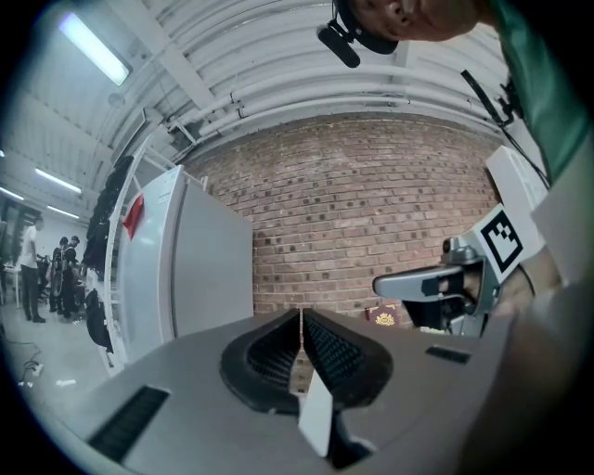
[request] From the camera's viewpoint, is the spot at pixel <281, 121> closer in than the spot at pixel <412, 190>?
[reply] No.
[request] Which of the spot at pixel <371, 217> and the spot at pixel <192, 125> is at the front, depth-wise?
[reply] The spot at pixel <371, 217>.
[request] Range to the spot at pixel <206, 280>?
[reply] About 45.0cm.
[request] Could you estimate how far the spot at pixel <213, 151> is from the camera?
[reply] About 128.2cm.
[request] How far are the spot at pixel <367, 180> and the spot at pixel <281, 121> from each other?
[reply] About 104.0cm.
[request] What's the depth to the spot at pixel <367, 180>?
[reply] About 83.8cm.
